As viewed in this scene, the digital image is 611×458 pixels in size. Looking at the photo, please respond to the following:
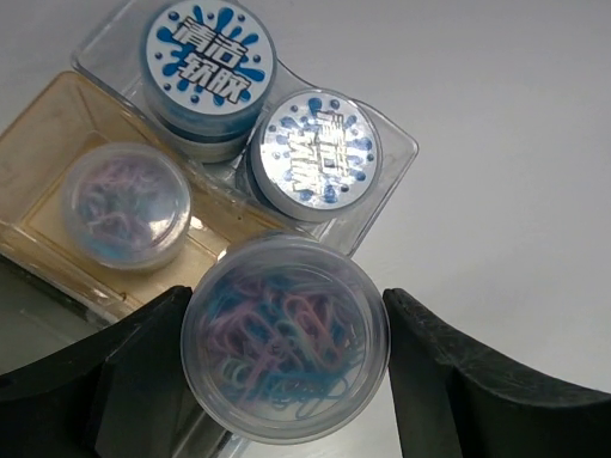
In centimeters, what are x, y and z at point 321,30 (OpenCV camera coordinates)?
(1.0, -13.4, 32.0)

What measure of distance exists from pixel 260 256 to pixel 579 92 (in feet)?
1.15

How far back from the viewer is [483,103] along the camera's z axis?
13.65 inches

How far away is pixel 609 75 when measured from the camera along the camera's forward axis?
0.39 meters

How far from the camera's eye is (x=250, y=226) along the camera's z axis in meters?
0.24

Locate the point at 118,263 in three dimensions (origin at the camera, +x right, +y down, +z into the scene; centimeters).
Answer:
(-8.7, 1.6, 21.9)

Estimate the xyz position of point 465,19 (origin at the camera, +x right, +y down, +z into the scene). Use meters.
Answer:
(0.120, -0.157, 0.354)

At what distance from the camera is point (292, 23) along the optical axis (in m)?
0.32

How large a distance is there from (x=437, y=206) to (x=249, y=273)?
0.710 feet

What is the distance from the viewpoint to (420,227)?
31.7 centimetres

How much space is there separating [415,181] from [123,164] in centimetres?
18.9

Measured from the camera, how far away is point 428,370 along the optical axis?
0.09 meters

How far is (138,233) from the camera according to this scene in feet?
0.72

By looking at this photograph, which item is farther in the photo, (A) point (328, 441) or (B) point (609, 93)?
(B) point (609, 93)

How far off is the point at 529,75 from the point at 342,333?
0.32m

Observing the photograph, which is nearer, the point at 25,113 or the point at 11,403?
the point at 11,403

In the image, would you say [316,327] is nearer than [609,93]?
Yes

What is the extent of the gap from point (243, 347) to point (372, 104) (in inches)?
9.12

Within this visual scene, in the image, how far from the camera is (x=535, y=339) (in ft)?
1.07

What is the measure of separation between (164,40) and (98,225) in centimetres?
9.0

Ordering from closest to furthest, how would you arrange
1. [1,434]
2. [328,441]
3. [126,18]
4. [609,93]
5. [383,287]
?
[1,434] < [126,18] < [328,441] < [383,287] < [609,93]

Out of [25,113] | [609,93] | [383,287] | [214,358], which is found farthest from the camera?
[609,93]

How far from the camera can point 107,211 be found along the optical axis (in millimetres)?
218
